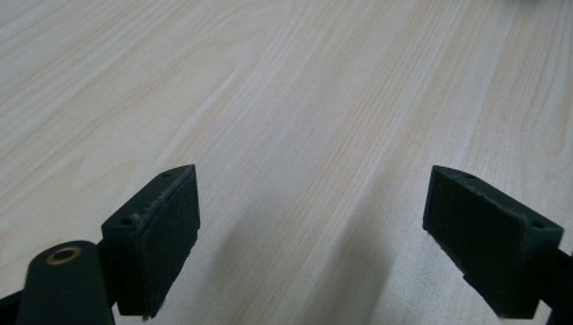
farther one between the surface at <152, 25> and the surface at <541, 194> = surface at <152, 25>
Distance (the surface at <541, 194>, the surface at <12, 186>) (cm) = 23.8
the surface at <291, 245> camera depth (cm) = 12.1
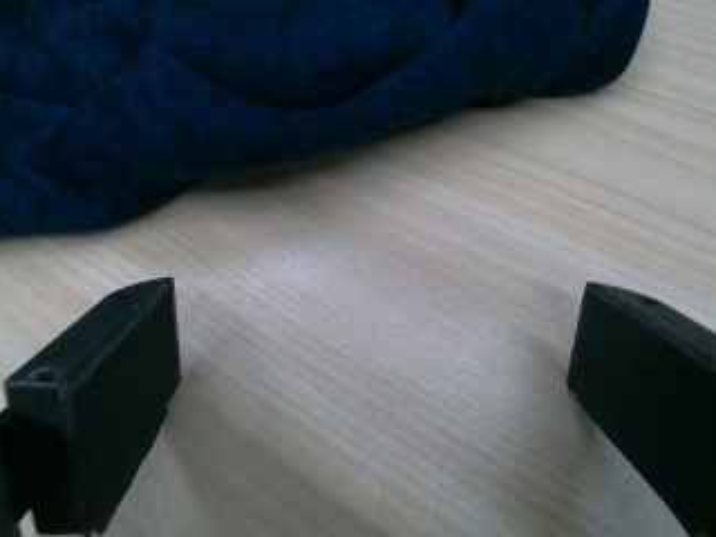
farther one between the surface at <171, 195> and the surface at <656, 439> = surface at <171, 195>
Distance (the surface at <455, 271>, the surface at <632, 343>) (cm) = 4.7
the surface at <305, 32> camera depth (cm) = 11.3
